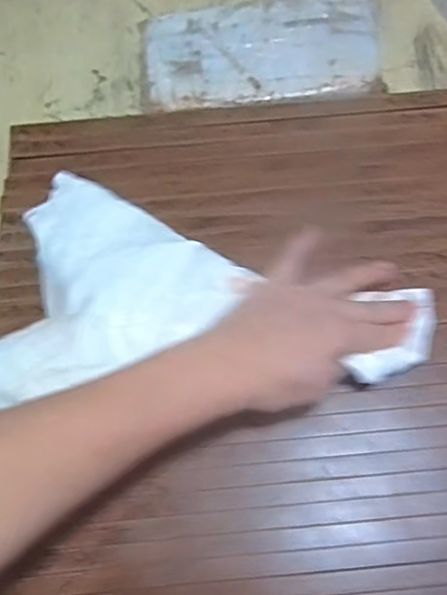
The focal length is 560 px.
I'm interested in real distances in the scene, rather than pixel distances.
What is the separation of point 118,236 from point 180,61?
0.600ft

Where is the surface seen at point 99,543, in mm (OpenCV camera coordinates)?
(-87, 175, 381)

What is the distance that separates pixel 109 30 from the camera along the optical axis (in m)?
0.630

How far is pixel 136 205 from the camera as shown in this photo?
47.1cm

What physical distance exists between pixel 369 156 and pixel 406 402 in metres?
0.208

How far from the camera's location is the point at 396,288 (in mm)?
420

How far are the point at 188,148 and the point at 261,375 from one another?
238 millimetres

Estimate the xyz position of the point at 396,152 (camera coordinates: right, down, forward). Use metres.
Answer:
(0.147, -0.116, 0.479)

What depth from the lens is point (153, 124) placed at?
51.3cm

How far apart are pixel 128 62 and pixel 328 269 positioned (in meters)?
0.338

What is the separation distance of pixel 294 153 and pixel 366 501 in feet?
0.944

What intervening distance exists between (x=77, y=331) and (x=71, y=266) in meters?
0.070

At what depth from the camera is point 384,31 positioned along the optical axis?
59.0 centimetres

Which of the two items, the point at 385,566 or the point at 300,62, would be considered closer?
the point at 385,566

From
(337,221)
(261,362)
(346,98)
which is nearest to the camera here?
(261,362)

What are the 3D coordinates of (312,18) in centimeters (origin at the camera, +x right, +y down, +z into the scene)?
(8.2, -23.5, 52.9)

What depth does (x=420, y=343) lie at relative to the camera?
1.304 ft

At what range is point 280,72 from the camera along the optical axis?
0.517m

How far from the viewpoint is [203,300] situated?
40.6 centimetres

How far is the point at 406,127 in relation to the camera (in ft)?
1.596

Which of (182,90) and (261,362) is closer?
(261,362)

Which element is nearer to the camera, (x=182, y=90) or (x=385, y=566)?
(x=385, y=566)

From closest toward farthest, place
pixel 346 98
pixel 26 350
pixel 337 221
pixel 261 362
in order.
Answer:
pixel 261 362 < pixel 26 350 < pixel 337 221 < pixel 346 98
